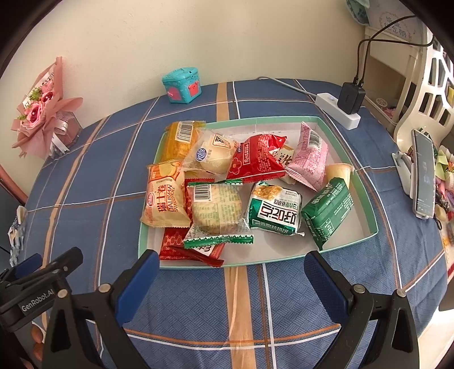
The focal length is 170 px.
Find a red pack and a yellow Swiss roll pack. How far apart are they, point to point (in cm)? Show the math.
Red pack: pixel (258, 159), depth ≈ 18.7 cm
Yellow Swiss roll pack: pixel (164, 195), depth ≈ 18.4 cm
Gap in the image plane ≈ 11.1 cm
Depth gap = 18.7 − 18.4 = 0.3 cm
Straight-line distance = √(gap in the image plane² + depth gap²) = √(11.1² + 0.3²) = 11.1 cm
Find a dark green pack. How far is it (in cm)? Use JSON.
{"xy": [329, 210], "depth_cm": 17.1}
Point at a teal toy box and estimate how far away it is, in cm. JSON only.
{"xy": [183, 85], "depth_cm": 34.9}
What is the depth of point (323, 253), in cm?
18.2
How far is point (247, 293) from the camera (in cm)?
17.2
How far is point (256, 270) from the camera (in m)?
0.18
